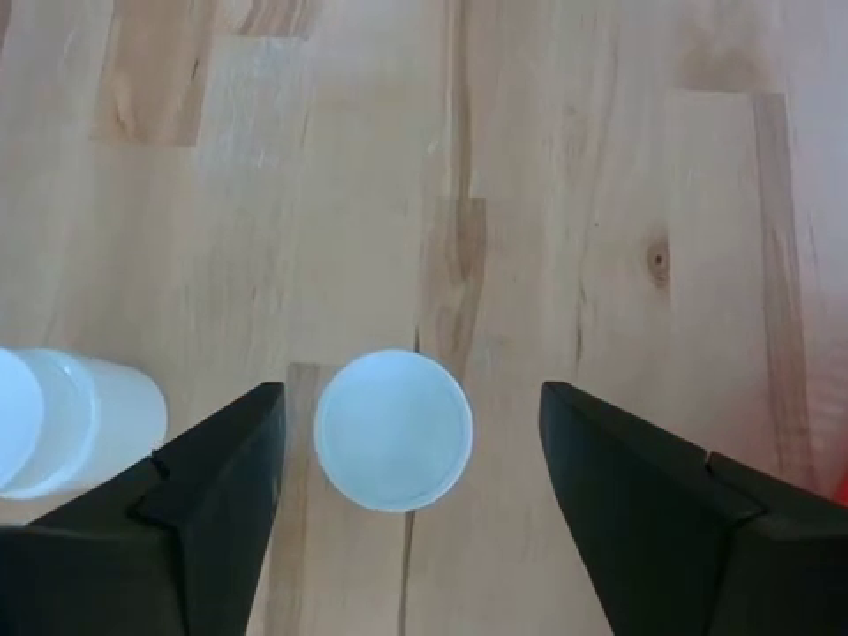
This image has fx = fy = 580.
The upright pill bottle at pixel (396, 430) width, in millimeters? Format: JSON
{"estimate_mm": 35}
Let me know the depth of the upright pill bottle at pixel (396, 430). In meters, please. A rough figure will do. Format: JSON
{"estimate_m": 0.13}
